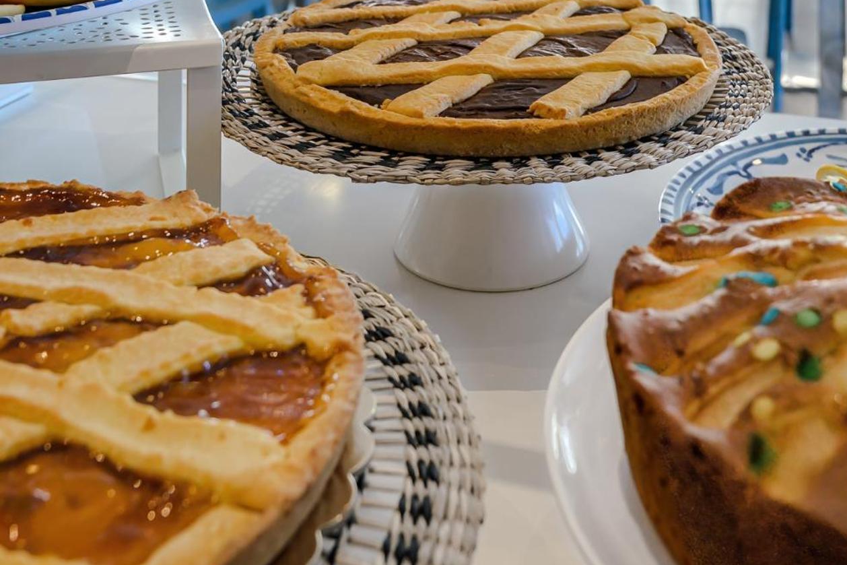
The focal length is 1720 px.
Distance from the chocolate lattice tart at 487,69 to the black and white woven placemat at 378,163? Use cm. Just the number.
17.4
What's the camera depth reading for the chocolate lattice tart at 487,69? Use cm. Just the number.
119.0
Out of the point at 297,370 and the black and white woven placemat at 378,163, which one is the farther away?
black and white woven placemat at 378,163
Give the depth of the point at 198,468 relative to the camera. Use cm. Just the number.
75.4
